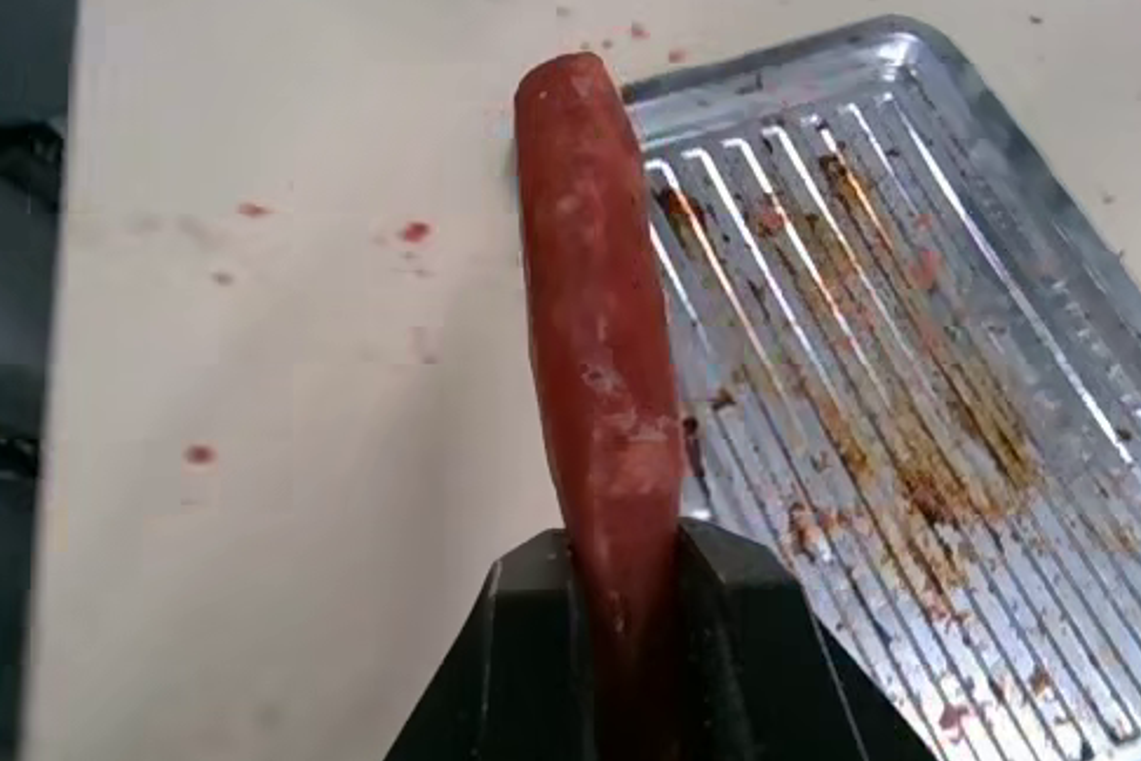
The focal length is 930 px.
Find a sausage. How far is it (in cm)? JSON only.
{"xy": [602, 358], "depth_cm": 9.4}
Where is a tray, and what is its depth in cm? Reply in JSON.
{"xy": [940, 405], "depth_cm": 23.4}
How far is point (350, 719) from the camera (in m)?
0.204
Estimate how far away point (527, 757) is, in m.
0.063
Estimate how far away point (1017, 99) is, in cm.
27.4
